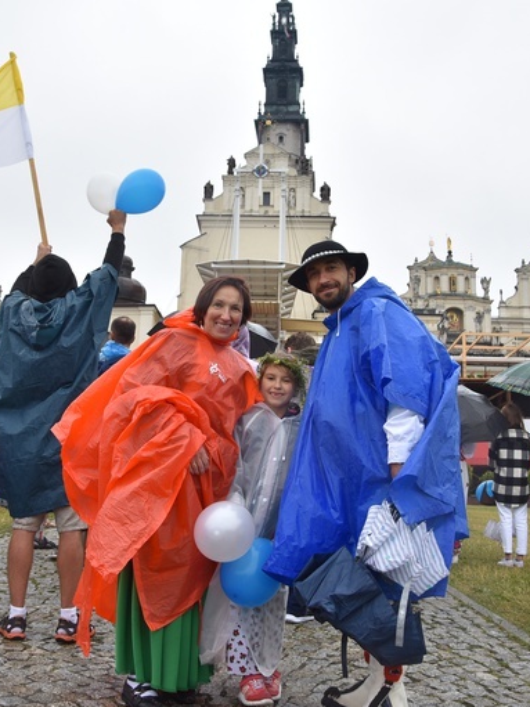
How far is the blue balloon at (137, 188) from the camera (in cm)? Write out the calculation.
Edges: (117, 191), (165, 191)
Actual size ~ 27.0 cm
Apparent size = 165 - 117 = 48 px
Focal length ~ 740 px
Distance = focal length * actual size / apparent size = 740 * 27.0 / 48 = 416.2 cm
